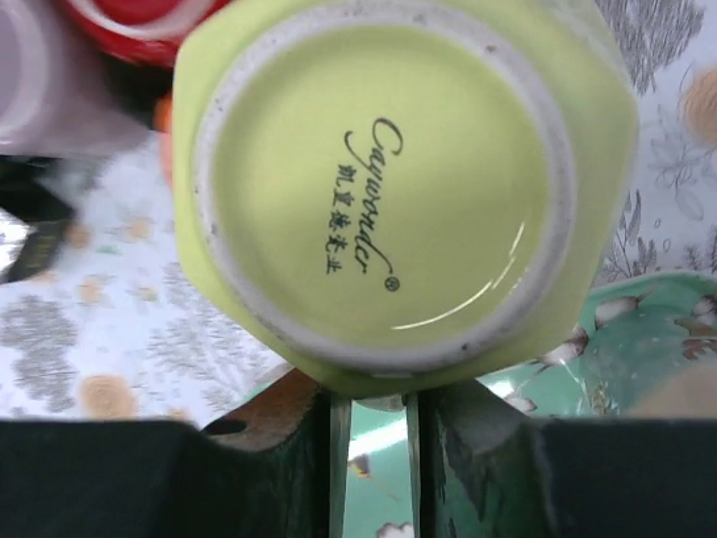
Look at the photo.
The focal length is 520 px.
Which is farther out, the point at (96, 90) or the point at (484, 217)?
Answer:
point at (96, 90)
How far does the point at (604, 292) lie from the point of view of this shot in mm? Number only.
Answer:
276
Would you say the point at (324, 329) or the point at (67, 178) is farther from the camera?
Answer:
point at (67, 178)
